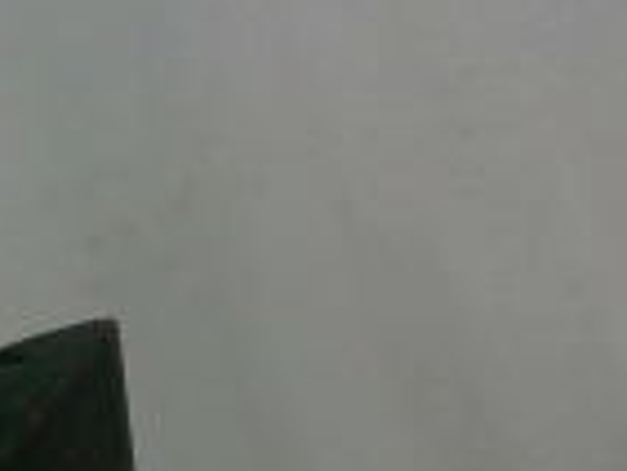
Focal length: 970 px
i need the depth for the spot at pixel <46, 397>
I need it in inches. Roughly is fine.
roughly 3 in
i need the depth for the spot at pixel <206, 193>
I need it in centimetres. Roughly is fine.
roughly 20 cm
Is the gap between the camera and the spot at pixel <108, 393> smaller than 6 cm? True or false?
false
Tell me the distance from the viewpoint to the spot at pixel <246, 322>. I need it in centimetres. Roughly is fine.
roughly 20 cm
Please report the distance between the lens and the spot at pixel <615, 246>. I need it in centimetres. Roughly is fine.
roughly 19 cm
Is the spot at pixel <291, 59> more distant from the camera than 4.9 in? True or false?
true
